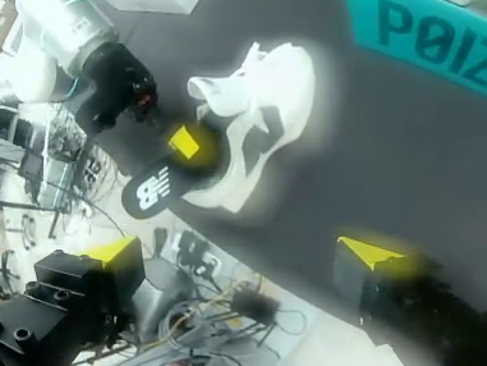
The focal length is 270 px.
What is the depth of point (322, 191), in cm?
38.1
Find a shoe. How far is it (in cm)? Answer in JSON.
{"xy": [263, 101], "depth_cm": 36.7}
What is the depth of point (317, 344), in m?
0.906
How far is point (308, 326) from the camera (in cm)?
89.7
